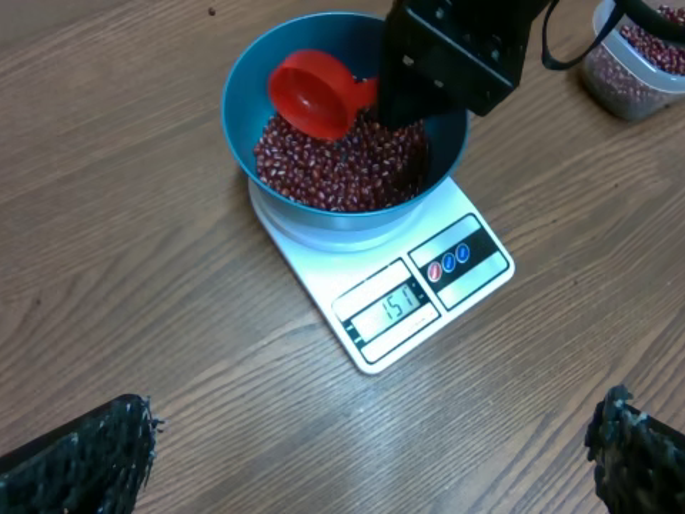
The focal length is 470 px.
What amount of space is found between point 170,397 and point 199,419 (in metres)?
0.026

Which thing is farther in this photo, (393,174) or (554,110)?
(554,110)

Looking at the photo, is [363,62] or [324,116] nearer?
[324,116]

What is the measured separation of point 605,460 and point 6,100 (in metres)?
0.518

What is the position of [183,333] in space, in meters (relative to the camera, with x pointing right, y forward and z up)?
(-0.118, 0.356, -0.057)

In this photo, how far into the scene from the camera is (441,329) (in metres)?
0.361

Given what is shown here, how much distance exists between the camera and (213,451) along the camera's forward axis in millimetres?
326

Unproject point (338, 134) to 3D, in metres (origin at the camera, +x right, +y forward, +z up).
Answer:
(-0.002, 0.338, 0.088)

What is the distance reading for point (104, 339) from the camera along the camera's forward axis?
1.159 feet

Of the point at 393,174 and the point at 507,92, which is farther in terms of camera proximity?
the point at 393,174

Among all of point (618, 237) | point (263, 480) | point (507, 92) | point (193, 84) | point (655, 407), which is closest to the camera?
point (507, 92)

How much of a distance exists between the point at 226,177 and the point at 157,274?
0.324 ft

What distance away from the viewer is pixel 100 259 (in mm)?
376

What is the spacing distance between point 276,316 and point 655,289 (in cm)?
32.1

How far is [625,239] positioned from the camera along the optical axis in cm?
39.4

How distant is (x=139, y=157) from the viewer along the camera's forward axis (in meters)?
0.411

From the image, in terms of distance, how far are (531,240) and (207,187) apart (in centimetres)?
28.1

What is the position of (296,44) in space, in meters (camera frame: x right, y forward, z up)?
(-0.034, 0.349, 0.158)

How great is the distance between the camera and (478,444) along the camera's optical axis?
33.1 cm

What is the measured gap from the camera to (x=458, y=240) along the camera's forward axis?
0.367 m

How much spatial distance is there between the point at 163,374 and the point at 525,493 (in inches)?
10.79

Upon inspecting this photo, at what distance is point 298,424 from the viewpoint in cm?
33.3

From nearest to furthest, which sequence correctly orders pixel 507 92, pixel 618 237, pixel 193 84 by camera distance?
pixel 507 92 < pixel 618 237 < pixel 193 84
